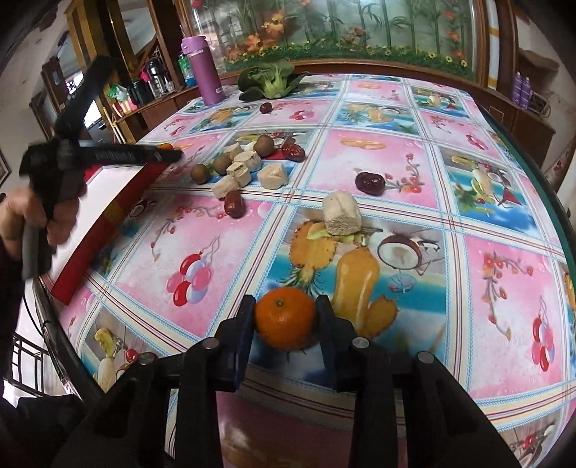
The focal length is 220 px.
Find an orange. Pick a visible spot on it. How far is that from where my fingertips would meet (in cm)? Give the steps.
Where the fingertips would meet: pixel (287, 304), depth ≈ 12.9 cm
Orange: pixel (284, 317), depth ≈ 9.4 cm
Ahead = object depth − fingertip depth = 9.4 − 12.9 = -3.5 cm
Right of the fingertips ≈ -0.1 cm
Down from the fingertips ≈ -0.4 cm
Distance = √(ahead² + right² + down²) = √((-3.5)² + (-0.1)² + (-0.4)²) = 3.5 cm
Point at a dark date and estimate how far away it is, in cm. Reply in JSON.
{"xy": [373, 184], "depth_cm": 16.9}
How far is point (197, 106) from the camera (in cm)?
51.3
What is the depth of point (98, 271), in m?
0.182
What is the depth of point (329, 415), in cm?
8.6
